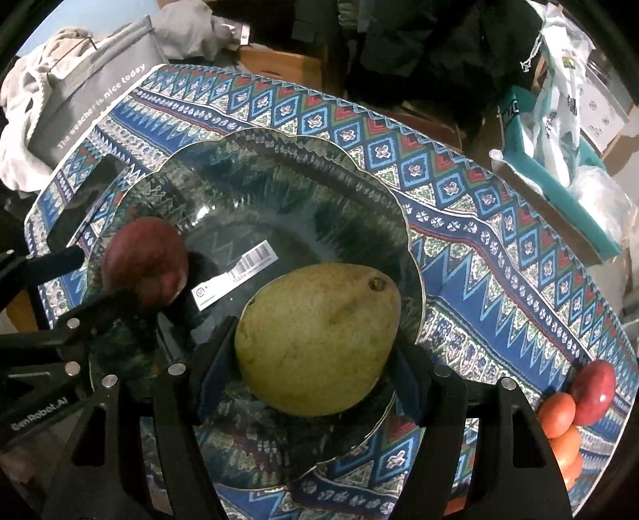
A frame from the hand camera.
- What's nearer the camera in this picture, the spot at column 121, row 183 or the spot at column 316, row 333? Answer in JSON.
- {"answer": "spot at column 316, row 333"}
- The spot at column 332, row 278 is it farther from camera than the spot at column 459, row 149? Answer in JSON.
- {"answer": false}
- How much farther than the spot at column 134, row 288 is the spot at column 491, row 198 from the camera (m)? Answer in JSON.
- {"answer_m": 0.021}
- From this vantage point, how far off is the spot at column 409, row 443 (m)? Answer in JSON.
- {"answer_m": 0.117}
- How far is the spot at column 332, row 278 located from the spot at column 409, row 443 (m)? Answer in JSON.
- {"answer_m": 0.130}
- need distance the spot at column 316, row 333 to the spot at column 121, row 183
Measure in m. Answer in JSON.
- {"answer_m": 0.301}
